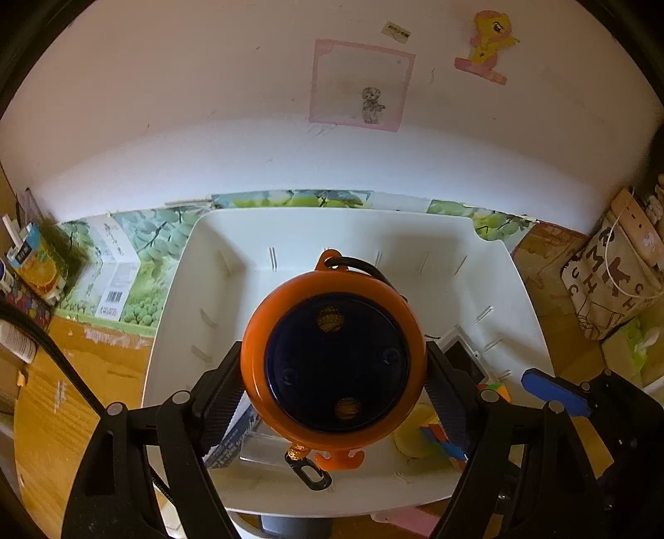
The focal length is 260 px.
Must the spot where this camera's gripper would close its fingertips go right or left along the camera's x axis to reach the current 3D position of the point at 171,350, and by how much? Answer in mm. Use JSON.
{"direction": "left", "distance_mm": 122}

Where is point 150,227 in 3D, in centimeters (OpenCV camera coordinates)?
(-21.7, -5.9, 24.3)

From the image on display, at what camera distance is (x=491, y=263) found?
240 mm

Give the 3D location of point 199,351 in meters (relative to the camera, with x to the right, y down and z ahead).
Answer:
(-0.122, 0.068, 0.204)

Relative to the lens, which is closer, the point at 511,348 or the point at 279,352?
the point at 279,352

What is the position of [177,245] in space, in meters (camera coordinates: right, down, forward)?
(-0.189, -0.039, 0.269)

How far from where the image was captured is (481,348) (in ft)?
0.795

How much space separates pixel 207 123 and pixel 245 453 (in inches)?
10.98

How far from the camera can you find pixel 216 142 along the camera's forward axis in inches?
6.97

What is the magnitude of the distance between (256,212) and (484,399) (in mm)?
227

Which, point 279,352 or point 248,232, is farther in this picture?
point 248,232

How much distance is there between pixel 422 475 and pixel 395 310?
188 millimetres

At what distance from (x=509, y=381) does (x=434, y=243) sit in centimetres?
17.0

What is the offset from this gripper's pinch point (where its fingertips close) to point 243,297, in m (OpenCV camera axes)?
(-0.097, -0.013, 0.137)

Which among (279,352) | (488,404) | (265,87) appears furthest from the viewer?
(265,87)

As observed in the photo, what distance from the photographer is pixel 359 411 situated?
0.083 m

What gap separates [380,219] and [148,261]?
31.0cm

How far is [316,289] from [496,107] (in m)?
0.212

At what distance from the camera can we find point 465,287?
0.286m

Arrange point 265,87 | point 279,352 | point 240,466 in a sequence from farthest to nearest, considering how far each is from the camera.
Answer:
point 240,466, point 265,87, point 279,352

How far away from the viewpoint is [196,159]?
0.186 meters

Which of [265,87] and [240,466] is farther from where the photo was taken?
[240,466]

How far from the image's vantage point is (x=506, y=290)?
8.38 inches

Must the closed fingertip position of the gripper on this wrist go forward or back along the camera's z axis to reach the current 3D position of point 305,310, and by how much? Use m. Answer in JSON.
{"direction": "back", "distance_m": 0.041}

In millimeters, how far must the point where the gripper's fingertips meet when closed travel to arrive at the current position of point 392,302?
49

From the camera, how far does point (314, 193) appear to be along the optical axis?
225 millimetres

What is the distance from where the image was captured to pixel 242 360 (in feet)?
0.284
